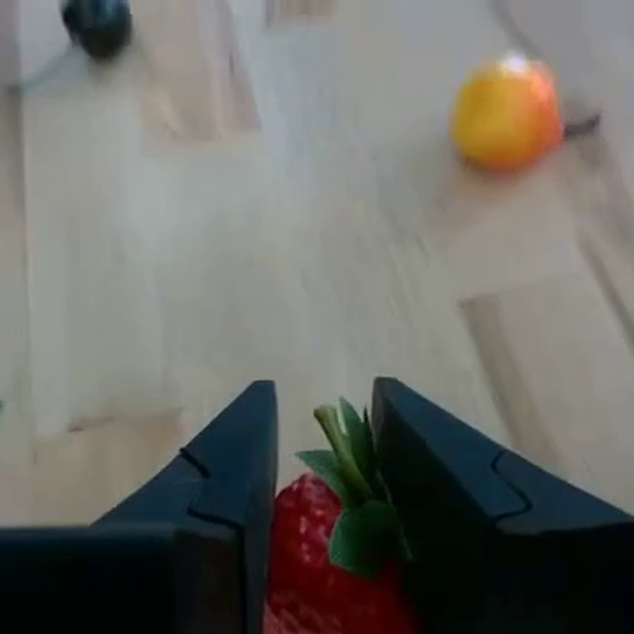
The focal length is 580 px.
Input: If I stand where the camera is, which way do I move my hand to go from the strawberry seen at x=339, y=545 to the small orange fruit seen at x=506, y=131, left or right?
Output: right
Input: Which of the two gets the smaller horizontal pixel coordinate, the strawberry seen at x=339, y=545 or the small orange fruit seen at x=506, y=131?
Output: the strawberry
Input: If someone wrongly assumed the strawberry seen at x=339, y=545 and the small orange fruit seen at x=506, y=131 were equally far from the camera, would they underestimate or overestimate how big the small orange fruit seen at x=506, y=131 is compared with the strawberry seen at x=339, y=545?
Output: underestimate
